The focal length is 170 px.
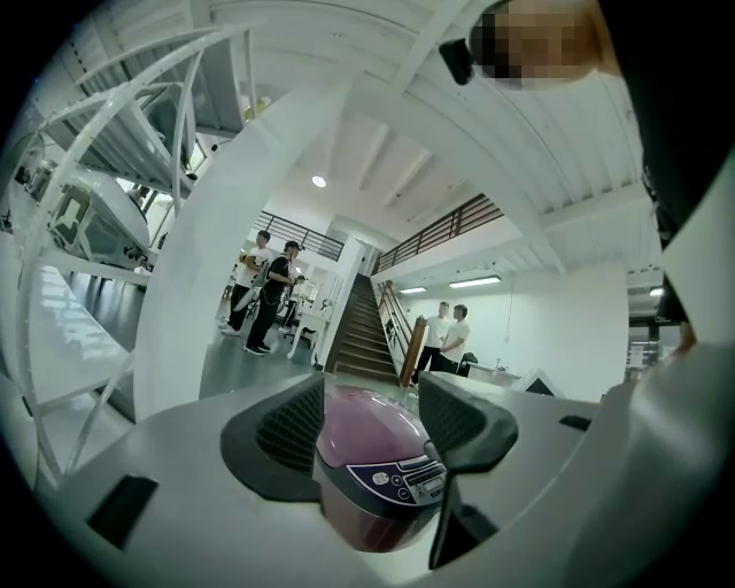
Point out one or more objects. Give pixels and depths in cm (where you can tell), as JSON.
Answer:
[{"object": "cooker", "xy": [369, 459]}, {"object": "stairs", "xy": [361, 338], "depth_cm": 343.6}]

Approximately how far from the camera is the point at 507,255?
8.020 feet

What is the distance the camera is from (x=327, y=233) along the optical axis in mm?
7084

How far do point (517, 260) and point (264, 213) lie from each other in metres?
7.798

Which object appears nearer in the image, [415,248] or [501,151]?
[501,151]

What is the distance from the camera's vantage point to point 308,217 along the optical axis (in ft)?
21.489

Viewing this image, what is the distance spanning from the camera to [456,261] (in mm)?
2905

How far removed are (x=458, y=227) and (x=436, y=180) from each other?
3360 mm

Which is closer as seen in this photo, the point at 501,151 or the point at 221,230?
the point at 221,230

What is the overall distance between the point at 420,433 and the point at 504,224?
268.0 centimetres

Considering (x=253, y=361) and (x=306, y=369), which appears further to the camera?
(x=306, y=369)

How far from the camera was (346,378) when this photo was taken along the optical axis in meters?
2.406

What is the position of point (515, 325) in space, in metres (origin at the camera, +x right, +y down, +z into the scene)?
(2.516, 0.592, 2.498)

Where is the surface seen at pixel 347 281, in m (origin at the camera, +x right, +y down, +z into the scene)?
(-0.381, -0.157, 2.674)

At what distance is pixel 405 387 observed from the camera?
9.100ft

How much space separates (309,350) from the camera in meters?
3.199

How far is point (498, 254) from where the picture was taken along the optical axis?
7.251 ft

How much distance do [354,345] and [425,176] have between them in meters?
5.859
